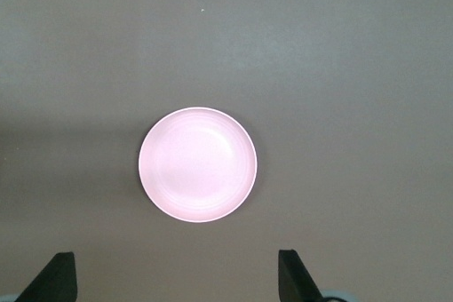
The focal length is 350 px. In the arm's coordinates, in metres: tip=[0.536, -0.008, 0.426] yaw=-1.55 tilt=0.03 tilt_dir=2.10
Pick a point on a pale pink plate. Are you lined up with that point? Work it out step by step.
Pale pink plate: at (196, 157)
Where the gripper would land: (198, 135)
Offset right in the picture ≈ -0.004 m
Offset up in the picture ≈ -0.038 m
Picture right, in the arm's axes = (cos(yaw), sin(yaw)) = (cos(-1.55), sin(-1.55)) = (0.021, -1.000)
Picture up, in the arm's axes = (-sin(yaw), cos(yaw)) = (1.000, 0.021)
Move = offset right × picture right + offset up × picture up = -0.004 × (0.021, -1.000) + (-0.038) × (1.000, 0.021) = (-0.038, 0.003) m
Target = tip + move = (0.536, -0.008) + (-0.038, 0.003) = (0.498, -0.005) m
Distance to move = √((-0.038)² + 0.003²) = 0.038 m
Lined up (within 0.02 m)? 0.038 ≥ 0.02, so no
